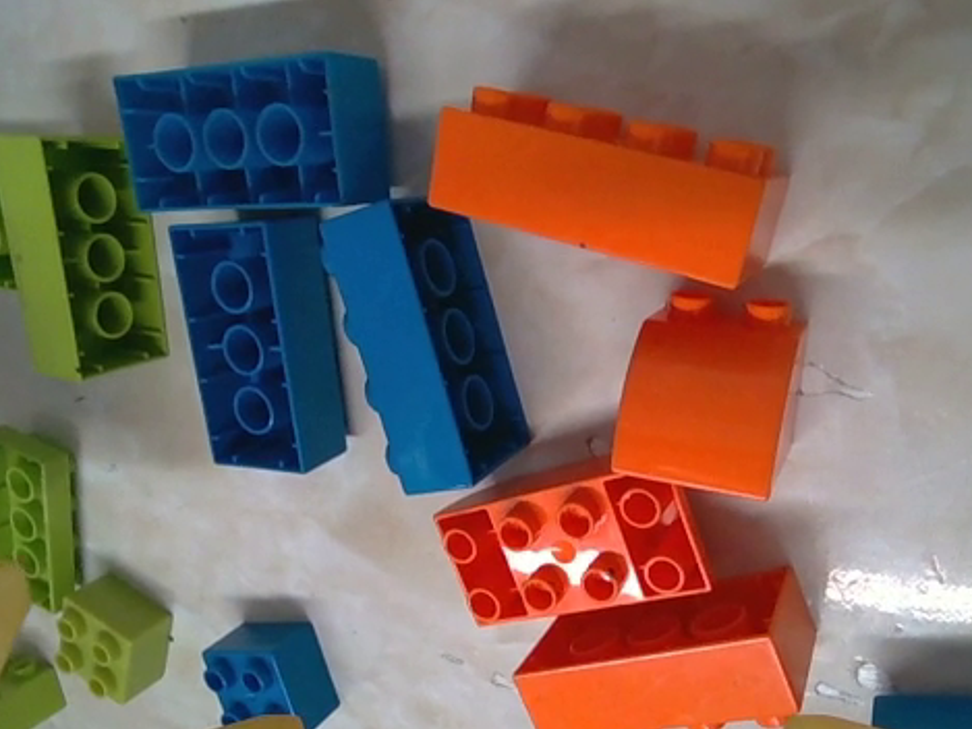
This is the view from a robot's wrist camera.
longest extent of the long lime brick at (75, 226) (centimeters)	6.2
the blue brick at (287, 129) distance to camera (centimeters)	18.5
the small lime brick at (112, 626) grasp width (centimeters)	4.0
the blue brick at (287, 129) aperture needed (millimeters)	32
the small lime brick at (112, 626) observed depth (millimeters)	275
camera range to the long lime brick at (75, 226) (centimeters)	21.8
